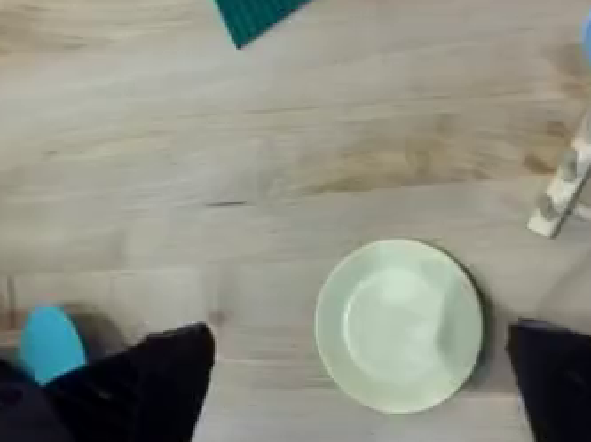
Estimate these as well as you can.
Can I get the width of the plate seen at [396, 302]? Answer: approx. 11.3 cm
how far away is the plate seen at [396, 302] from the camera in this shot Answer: approx. 43.2 cm
